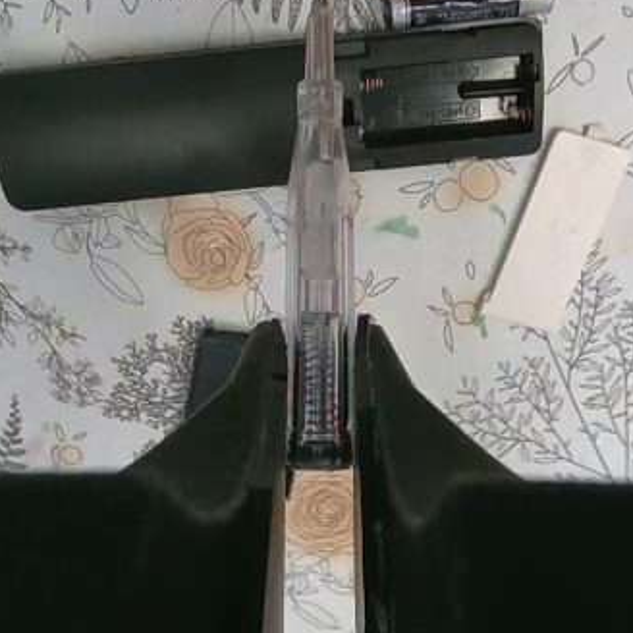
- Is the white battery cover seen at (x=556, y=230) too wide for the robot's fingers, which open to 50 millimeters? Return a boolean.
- false
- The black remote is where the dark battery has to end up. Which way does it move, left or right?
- left
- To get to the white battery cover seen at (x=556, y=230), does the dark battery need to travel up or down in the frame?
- down
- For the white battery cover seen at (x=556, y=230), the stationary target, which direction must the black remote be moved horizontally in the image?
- right
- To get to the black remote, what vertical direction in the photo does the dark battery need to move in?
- down
